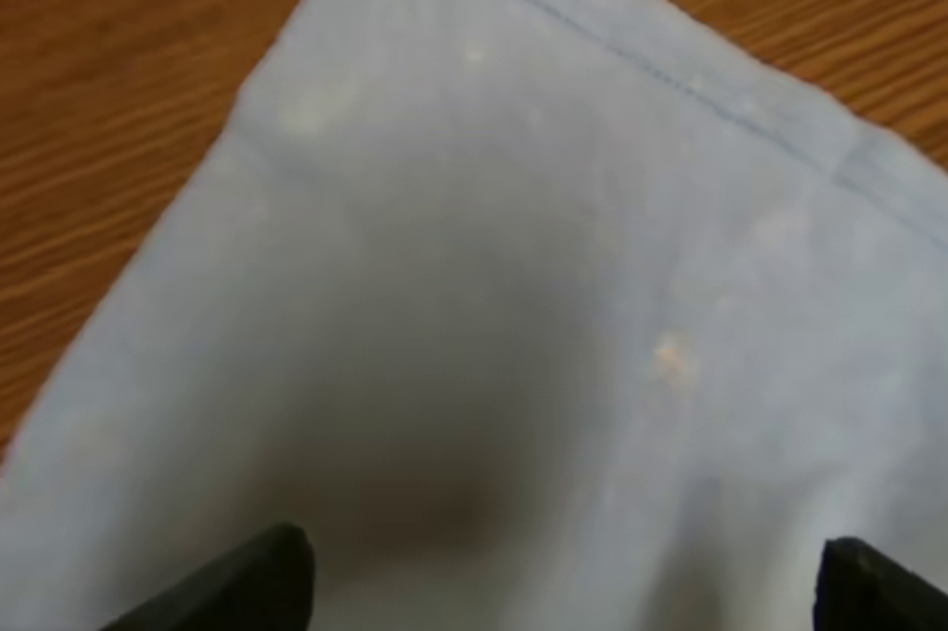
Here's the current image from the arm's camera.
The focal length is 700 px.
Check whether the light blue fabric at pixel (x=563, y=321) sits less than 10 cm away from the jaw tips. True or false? true
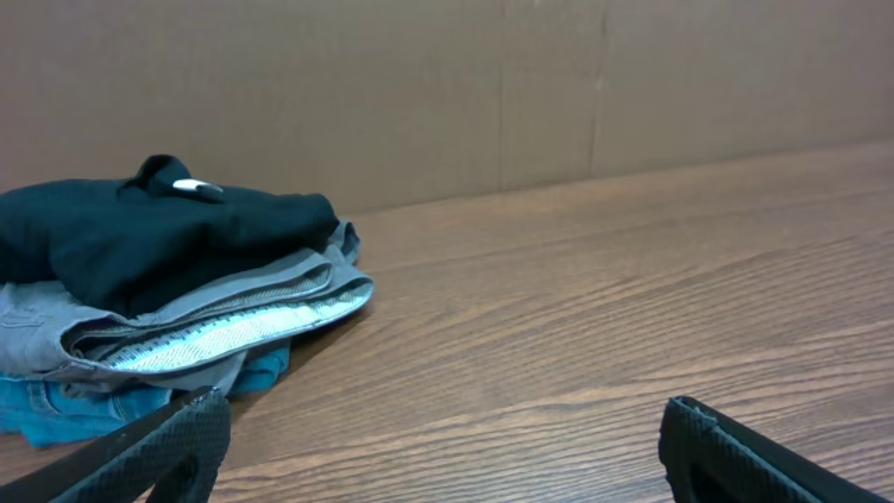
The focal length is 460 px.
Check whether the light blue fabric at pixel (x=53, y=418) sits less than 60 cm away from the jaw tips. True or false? true
